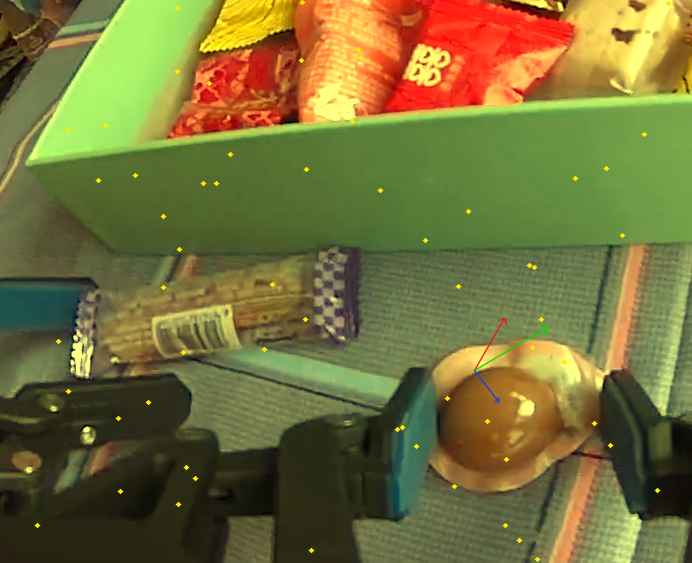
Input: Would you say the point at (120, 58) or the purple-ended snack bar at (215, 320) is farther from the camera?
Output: the point at (120, 58)
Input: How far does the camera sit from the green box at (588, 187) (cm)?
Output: 16 cm
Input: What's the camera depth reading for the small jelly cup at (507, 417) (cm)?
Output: 13 cm
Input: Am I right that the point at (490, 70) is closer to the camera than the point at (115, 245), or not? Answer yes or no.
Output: yes
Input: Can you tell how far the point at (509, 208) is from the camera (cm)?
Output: 18 cm
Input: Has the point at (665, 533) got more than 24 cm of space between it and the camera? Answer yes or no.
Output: no
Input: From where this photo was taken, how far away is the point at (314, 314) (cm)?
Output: 20 cm
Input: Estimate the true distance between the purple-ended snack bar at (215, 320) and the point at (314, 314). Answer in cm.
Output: 4 cm
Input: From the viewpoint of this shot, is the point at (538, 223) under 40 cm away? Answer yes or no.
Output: yes
